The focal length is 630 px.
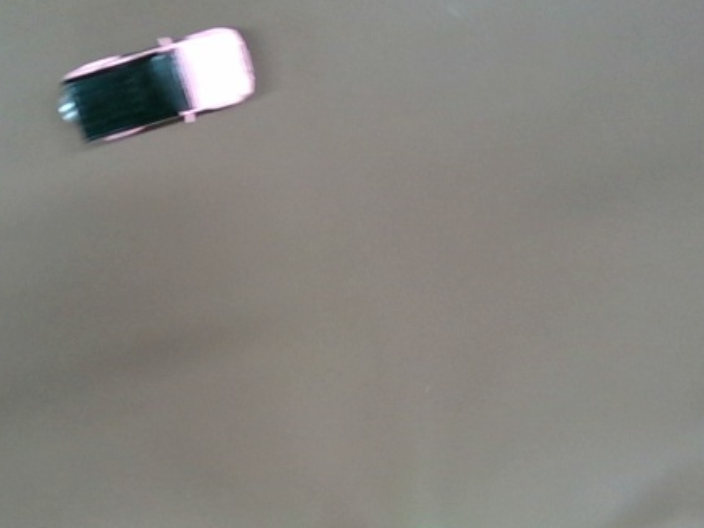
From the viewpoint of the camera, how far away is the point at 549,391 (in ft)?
1.960

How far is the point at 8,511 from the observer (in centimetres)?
56.5

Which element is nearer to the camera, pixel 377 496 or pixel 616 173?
pixel 616 173

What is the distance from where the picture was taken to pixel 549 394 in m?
0.599

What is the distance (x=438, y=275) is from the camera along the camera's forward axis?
21.30 inches

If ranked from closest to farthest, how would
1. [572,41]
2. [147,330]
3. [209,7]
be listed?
[209,7] → [572,41] → [147,330]

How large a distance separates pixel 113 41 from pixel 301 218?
19.0 cm

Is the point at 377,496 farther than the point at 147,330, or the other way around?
the point at 377,496

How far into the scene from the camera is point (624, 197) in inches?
21.23

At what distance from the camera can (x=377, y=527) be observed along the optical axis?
63.0cm

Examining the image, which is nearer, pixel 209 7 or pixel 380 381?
pixel 209 7

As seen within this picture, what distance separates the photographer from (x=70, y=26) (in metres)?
0.438

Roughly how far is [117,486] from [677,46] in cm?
60.5

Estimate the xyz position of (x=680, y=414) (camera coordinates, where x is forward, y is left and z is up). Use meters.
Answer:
(0.626, -0.317, -0.147)

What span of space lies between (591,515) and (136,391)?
1.589ft

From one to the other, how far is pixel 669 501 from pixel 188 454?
19.67 inches

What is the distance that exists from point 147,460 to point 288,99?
354mm

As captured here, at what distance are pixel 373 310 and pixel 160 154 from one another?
218 millimetres

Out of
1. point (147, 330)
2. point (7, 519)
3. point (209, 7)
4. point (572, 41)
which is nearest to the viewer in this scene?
point (209, 7)

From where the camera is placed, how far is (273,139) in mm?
485

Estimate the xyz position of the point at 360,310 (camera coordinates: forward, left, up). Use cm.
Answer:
(54.3, -0.7, -4.1)

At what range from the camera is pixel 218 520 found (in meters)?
0.602

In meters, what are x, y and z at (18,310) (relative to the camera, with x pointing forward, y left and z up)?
(0.500, 0.281, -0.039)
